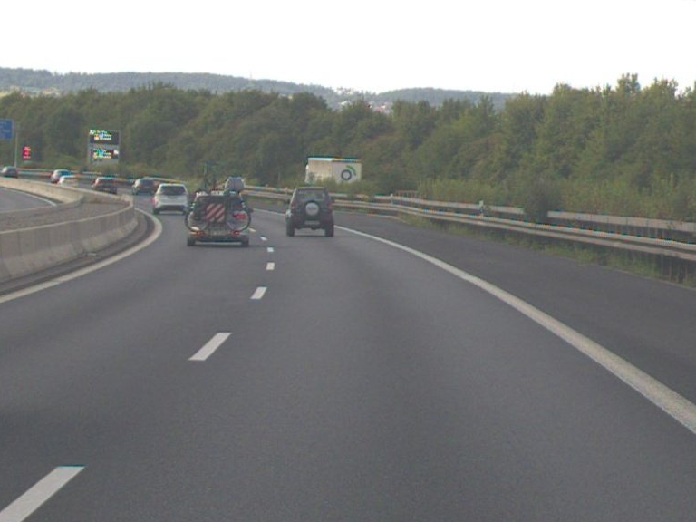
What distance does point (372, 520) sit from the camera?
48.3 feet

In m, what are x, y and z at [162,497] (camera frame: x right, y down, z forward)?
(-0.95, 1.21, 15.99)

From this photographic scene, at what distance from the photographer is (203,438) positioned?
64.8ft

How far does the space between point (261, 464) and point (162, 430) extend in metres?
2.58

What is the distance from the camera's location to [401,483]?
55.5ft

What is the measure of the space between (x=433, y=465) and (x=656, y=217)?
55.0 m

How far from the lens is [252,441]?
64.8 ft

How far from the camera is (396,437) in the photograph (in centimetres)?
1996

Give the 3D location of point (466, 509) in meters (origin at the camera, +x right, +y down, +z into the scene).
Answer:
(0.59, 1.25, 15.68)

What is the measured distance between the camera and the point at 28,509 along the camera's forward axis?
49.9 feet

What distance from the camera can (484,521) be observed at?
14871 mm

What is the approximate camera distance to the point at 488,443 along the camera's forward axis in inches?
773

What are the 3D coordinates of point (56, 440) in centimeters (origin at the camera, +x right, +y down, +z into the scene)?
(-181, 111, 1939)

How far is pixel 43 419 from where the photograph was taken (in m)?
21.2
